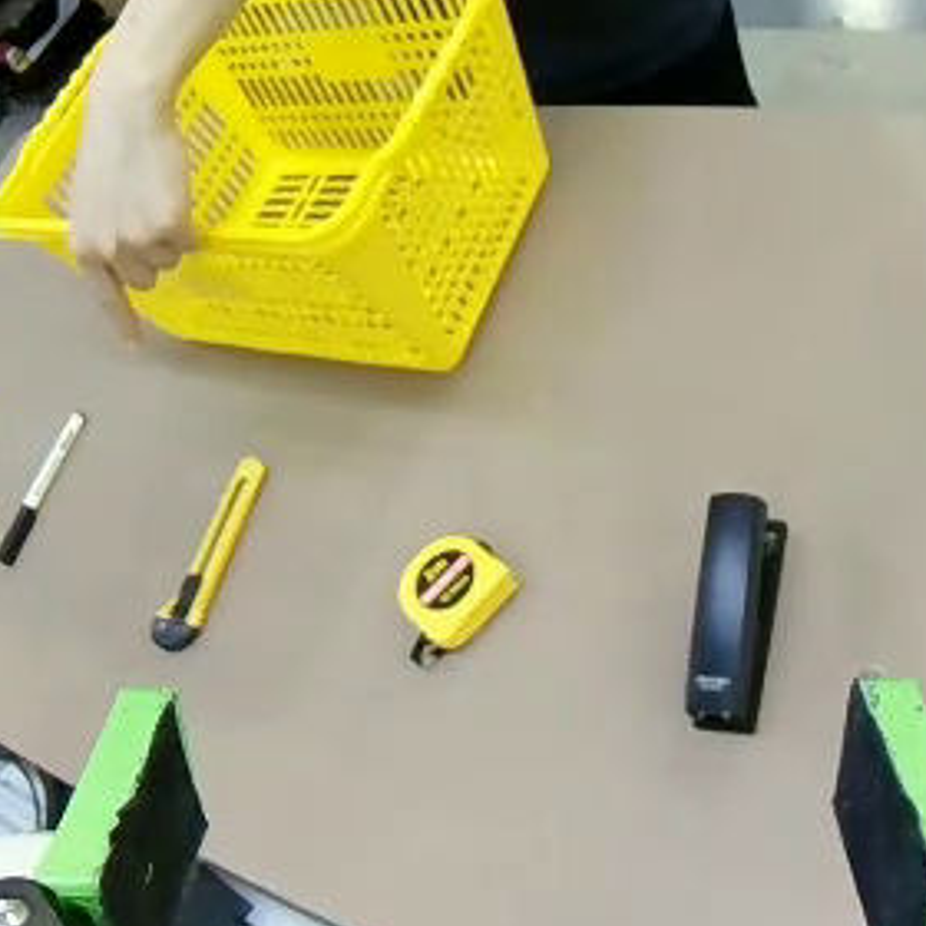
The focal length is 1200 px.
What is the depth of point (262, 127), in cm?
98.9
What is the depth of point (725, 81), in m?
1.094
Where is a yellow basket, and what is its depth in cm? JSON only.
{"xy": [355, 216], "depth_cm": 63.9}
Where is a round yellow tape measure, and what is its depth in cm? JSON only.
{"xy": [451, 590], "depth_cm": 67.6}
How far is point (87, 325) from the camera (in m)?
1.002
